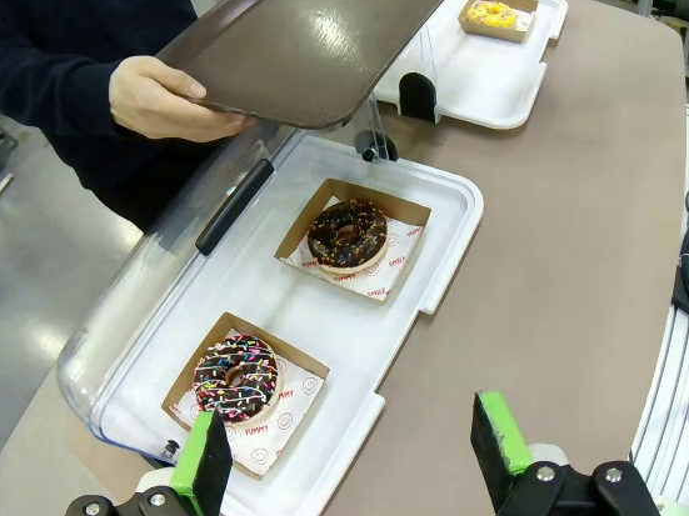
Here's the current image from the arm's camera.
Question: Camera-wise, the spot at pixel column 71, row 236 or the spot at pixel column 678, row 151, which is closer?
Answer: The spot at pixel column 678, row 151 sits closer.

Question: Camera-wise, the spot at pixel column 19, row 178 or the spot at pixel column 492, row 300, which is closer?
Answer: The spot at pixel column 492, row 300 sits closer.

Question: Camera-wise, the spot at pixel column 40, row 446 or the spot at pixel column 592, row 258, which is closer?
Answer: The spot at pixel column 592, row 258 sits closer.

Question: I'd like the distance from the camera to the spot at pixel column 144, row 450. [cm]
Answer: Around 41.8 centimetres.

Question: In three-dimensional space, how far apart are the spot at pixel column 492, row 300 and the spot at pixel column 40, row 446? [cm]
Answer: 179.7 centimetres

